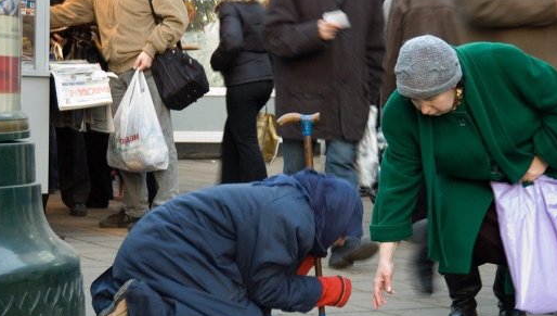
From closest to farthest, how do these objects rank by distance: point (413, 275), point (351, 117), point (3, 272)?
point (3, 272), point (413, 275), point (351, 117)

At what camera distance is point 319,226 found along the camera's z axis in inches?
305

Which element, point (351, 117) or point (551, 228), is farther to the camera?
point (351, 117)

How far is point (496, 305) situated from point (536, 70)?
1995 millimetres

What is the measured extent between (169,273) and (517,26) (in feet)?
6.40

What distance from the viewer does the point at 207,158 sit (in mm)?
21988

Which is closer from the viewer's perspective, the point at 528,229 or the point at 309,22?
the point at 528,229

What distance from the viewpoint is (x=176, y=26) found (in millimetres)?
12882

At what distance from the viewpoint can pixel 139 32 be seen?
12931 millimetres

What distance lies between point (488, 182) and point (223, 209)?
1051mm

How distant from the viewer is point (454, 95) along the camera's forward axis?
766 centimetres

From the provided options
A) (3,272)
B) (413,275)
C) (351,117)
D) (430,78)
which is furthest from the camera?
(351,117)

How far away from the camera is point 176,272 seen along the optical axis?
7748 mm

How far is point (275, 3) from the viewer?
35.9ft

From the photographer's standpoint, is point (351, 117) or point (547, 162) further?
point (351, 117)

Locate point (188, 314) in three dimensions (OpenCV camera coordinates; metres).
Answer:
(-0.33, 0.57, 7.65)

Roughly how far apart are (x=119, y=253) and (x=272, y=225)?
0.75 metres

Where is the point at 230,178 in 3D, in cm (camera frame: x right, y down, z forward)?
(-31, 13, 1348)

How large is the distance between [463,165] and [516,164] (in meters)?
0.21

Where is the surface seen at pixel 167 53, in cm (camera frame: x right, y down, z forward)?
(-69, -64, 1292)

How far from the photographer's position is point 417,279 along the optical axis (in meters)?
9.23

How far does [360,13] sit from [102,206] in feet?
15.1

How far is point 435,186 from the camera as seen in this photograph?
7.98 m
